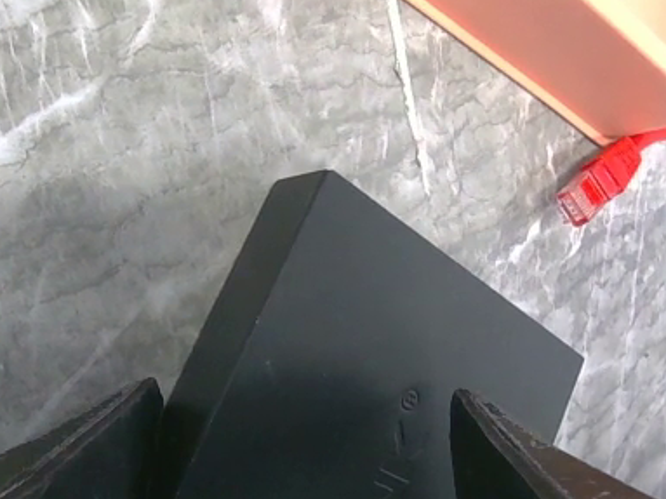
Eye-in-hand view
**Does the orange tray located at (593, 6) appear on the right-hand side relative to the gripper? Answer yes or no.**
yes

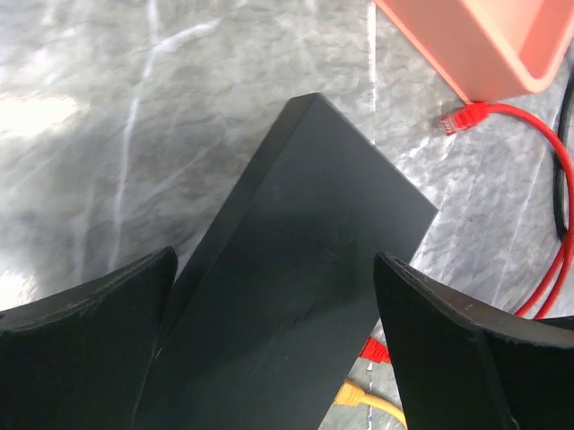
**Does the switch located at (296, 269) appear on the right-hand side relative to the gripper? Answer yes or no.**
yes

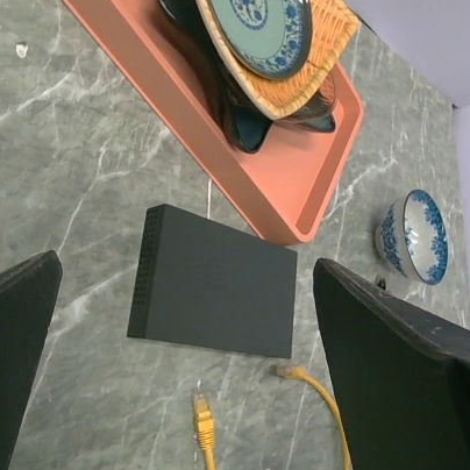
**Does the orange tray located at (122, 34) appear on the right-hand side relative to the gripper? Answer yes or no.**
no

